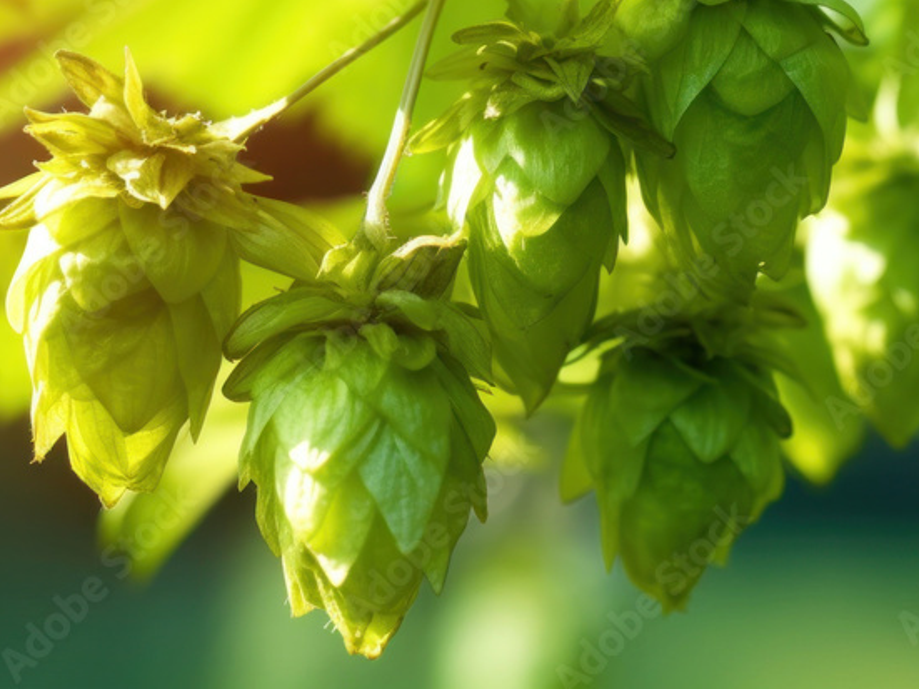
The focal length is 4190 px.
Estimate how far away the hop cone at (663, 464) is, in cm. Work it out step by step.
Edges: (763, 366), (603, 560)
True span ~ 3.2 cm
Span in pixels = sqrt((763 - 603)**2 + (560 - 366)**2) = 251 px
Distance = focal length * true span / span in pixels = 4190 * 3.2 / 251 = 53.4 cm
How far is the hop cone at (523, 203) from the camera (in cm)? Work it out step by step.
Edges: (457, 31), (577, 344)
True span ~ 4.0 cm
Span in pixels = sqrt((577 - 457)**2 + (344 - 31)**2) = 335 px
Distance = focal length * true span / span in pixels = 4190 * 4.0 / 335 = 50.0 cm
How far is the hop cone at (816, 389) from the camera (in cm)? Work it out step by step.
Edges: (798, 267), (824, 485)
True span ~ 3.1 cm
Span in pixels = sqrt((824 - 798)**2 + (485 - 267)**2) = 220 px
Distance = focal length * true span / span in pixels = 4190 * 3.1 / 220 = 59.0 cm
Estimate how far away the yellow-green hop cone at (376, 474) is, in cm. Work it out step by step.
Edges: (328, 251), (399, 625)
True span ~ 4.5 cm
Span in pixels = sqrt((399 - 328)**2 + (625 - 251)**2) = 381 px
Distance = focal length * true span / span in pixels = 4190 * 4.5 / 381 = 49.5 cm
